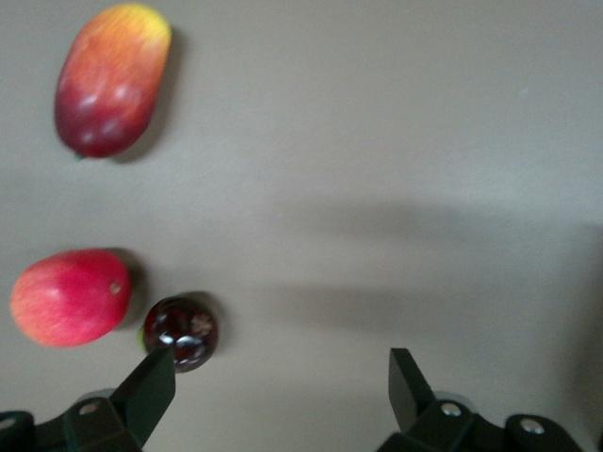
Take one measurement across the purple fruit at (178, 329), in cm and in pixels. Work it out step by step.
Actual span ≈ 5.8 cm
Opposite edges: (150, 311), (212, 352)
Span in the image = √((212 − 150)² + (352 − 311)²) = 74 px
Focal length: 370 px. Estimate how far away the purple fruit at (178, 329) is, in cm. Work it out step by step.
Depth = focal length × actual span ÷ span in the image = 370 × 5.8 ÷ 74 = 29.0 cm
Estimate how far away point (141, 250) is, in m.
0.32
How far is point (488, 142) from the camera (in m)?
0.31
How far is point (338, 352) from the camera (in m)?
0.33
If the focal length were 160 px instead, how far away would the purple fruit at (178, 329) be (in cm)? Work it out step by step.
Depth = focal length × actual span ÷ span in the image = 160 × 5.8 ÷ 74 = 12.5 cm
